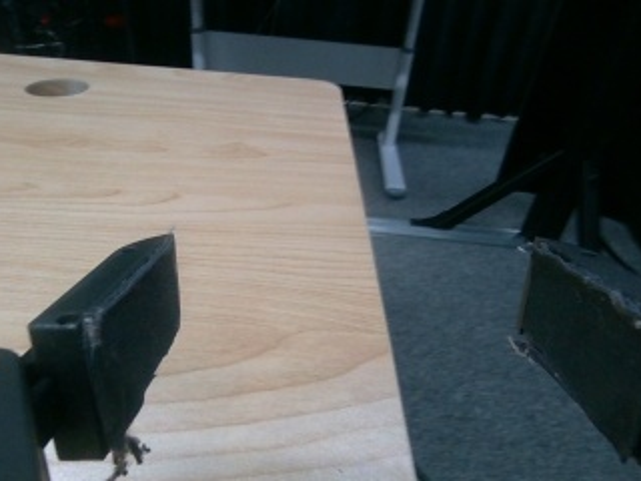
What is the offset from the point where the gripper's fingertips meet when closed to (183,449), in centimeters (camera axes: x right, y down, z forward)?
(-4.8, 5.9, 2.1)

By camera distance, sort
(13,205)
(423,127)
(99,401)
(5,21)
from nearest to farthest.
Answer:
(99,401)
(13,205)
(5,21)
(423,127)

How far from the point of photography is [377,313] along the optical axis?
0.192 m

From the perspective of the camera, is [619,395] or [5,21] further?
[5,21]

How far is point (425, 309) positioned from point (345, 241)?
36.97 inches

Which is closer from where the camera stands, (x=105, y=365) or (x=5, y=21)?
(x=105, y=365)

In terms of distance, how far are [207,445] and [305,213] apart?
14.3 cm

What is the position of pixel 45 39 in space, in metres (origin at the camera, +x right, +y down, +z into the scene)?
(-0.879, -0.643, 1.349)

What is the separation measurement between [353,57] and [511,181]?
2.196ft

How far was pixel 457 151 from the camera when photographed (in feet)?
6.439

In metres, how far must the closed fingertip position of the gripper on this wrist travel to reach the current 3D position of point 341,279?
0.096

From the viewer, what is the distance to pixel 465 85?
6.178ft

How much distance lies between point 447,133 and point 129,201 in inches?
82.13

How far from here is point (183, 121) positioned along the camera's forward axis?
34.1cm

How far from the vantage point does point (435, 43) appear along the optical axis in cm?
175.5

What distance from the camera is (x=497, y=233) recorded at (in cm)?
142.7

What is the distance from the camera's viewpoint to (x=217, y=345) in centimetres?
16.8

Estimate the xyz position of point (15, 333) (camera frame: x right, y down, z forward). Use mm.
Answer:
(-116, 36, 161)

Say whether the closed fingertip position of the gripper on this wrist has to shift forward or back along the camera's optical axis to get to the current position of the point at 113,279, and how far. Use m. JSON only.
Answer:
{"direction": "back", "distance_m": 0.040}

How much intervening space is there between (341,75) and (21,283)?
1484 mm

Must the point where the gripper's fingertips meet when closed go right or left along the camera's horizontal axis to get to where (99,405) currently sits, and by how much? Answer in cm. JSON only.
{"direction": "left", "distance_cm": 3.8}

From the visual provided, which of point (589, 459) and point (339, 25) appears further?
point (339, 25)

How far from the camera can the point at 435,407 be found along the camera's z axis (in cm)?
88.7

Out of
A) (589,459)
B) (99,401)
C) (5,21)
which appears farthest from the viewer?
(5,21)

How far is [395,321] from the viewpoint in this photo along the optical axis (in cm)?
107.5

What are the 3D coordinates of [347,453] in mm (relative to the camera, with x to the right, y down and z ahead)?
(9, 68, 139)

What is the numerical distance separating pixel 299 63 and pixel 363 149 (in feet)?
1.716
